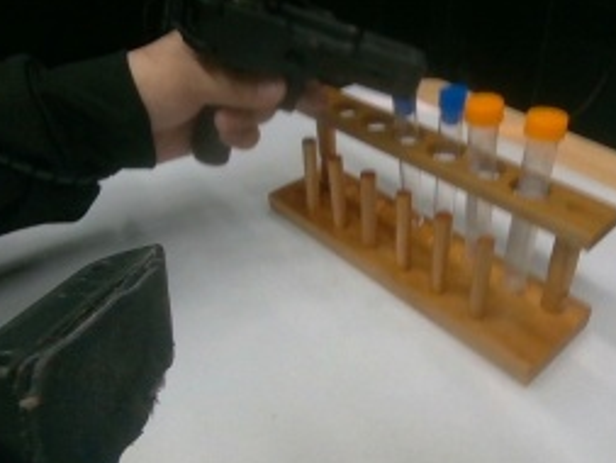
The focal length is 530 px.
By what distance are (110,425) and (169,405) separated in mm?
233

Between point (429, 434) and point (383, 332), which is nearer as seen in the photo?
point (429, 434)

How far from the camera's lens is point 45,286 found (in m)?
0.381

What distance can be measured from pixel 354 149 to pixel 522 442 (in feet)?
1.034

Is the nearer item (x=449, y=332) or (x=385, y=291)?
(x=449, y=332)

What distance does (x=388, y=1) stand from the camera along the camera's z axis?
1489 mm

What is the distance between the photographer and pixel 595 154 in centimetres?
50.3

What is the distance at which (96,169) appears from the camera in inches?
13.24

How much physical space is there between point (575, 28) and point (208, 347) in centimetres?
143.0

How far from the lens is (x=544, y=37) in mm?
1423

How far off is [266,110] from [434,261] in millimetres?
137

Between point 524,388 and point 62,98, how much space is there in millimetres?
301

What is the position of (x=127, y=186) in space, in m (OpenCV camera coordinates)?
(-0.155, -0.039, 0.481)

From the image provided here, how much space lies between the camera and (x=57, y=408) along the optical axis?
2.49 inches

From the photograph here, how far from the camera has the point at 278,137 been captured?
536mm

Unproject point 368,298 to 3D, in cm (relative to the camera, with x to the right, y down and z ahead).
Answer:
(4.1, 4.4, 34.3)

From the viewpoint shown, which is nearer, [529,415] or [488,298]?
[529,415]

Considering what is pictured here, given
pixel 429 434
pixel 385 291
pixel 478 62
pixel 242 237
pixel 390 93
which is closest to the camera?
pixel 429 434

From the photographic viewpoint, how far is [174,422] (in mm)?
283

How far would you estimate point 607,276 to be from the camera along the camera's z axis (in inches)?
13.34

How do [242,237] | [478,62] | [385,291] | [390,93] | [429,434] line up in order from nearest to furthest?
1. [429,434]
2. [390,93]
3. [385,291]
4. [242,237]
5. [478,62]

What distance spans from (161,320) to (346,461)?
0.198 m

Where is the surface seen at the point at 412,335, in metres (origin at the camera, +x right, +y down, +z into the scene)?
(0.064, 0.063, 0.314)
